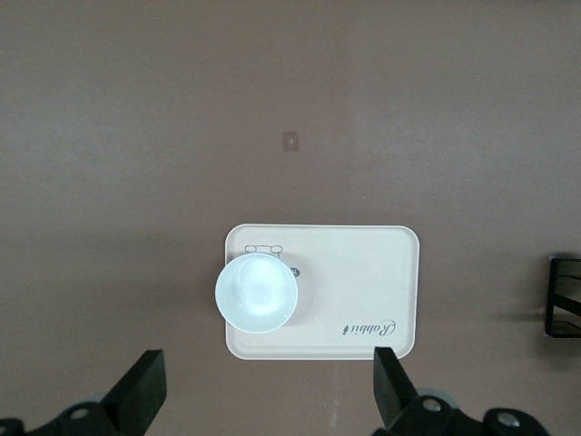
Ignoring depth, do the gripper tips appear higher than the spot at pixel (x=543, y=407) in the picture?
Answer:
yes
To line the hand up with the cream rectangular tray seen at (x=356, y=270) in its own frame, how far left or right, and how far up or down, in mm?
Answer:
right 111 millimeters, down 50 millimeters
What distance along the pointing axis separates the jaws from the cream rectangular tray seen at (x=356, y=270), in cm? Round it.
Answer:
40 centimeters
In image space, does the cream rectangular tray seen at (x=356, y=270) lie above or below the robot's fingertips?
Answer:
above
